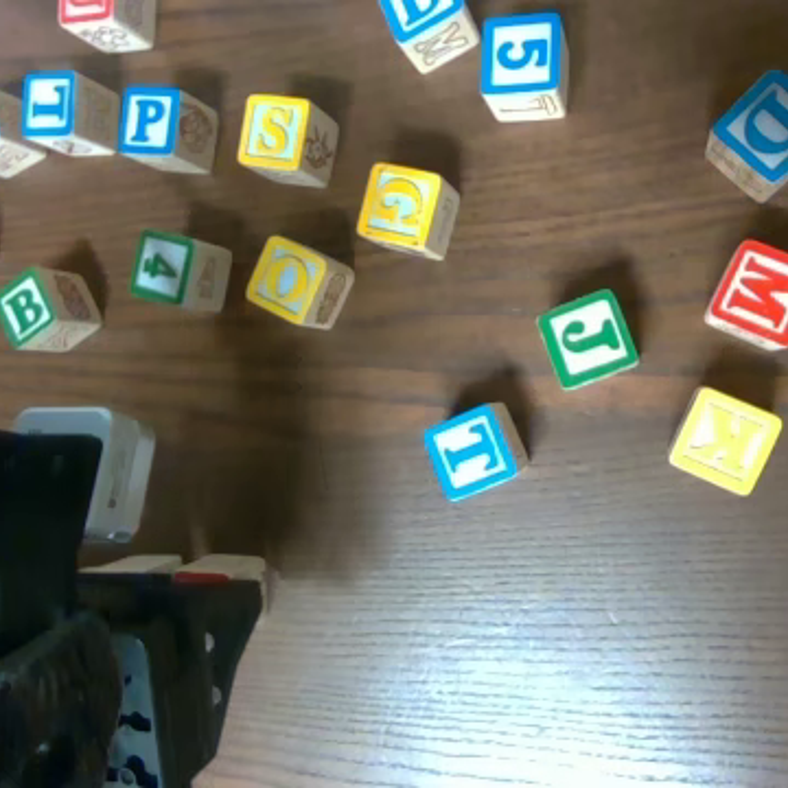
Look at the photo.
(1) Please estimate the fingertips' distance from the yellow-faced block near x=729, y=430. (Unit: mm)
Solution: Estimated at 185 millimeters.
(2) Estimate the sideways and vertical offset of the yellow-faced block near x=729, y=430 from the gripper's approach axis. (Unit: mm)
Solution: Go 97 millimeters right and 45 millimeters down.
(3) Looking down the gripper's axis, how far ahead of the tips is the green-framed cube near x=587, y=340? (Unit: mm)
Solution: 176 millimeters.
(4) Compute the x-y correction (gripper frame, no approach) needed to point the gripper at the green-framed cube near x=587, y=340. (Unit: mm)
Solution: You'd move 49 millimeters right and 21 millimeters down.
